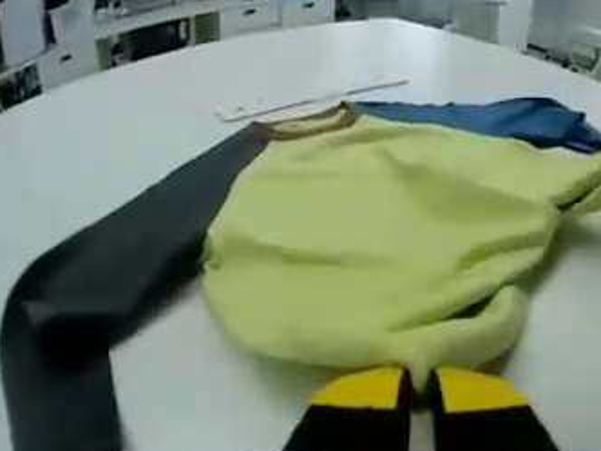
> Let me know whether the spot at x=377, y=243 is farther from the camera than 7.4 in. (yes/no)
yes
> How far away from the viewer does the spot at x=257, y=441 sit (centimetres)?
The spot at x=257, y=441 sits about 16.4 cm away.
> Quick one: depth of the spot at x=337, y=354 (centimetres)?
Somewhere near 15.7 cm.
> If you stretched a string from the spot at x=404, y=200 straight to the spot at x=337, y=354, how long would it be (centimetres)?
Close to 16.6 cm.
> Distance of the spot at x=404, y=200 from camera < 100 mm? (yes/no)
no
